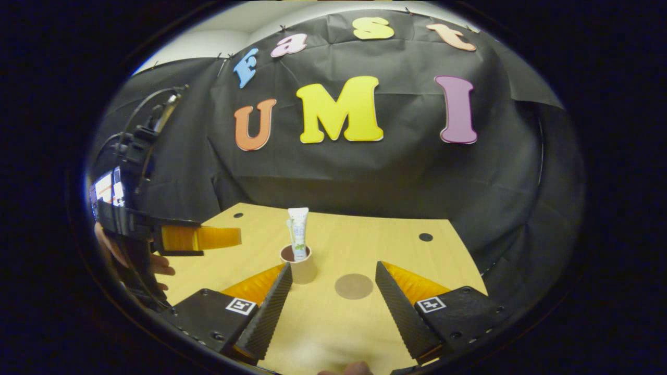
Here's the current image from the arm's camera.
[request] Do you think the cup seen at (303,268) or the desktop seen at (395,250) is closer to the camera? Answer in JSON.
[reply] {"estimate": "cup"}
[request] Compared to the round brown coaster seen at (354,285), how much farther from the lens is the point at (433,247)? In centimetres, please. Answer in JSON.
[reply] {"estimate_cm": 10.5}
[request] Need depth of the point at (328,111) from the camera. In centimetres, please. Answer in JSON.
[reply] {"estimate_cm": 61.9}
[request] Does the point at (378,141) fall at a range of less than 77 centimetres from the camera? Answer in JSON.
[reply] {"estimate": true}
